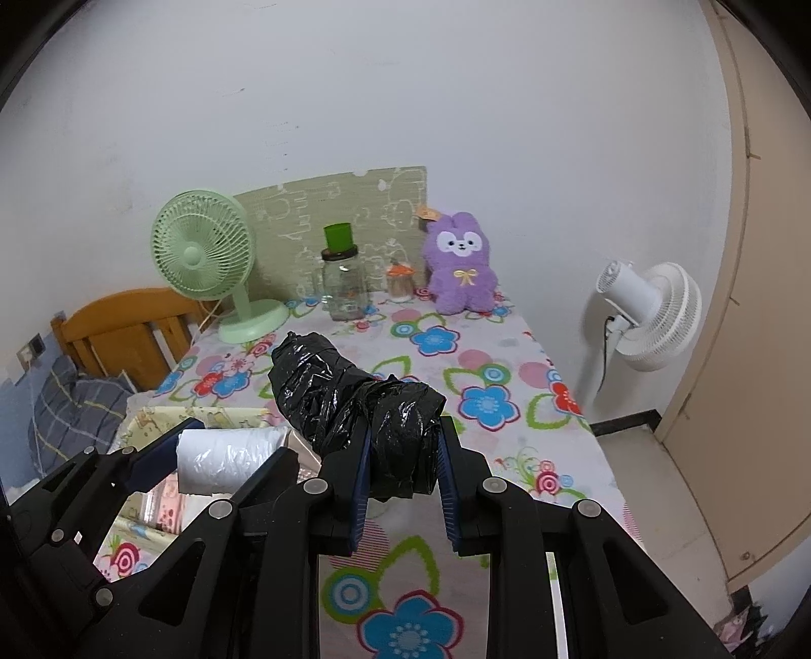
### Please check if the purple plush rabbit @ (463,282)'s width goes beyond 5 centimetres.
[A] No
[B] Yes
B

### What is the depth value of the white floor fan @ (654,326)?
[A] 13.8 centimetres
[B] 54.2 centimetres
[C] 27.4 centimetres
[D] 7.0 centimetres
B

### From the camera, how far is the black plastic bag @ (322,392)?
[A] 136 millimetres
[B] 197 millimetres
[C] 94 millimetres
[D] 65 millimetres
A

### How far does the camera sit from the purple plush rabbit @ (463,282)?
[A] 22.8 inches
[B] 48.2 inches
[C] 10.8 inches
A

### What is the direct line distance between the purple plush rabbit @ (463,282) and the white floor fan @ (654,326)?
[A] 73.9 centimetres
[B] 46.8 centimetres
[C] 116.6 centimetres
B

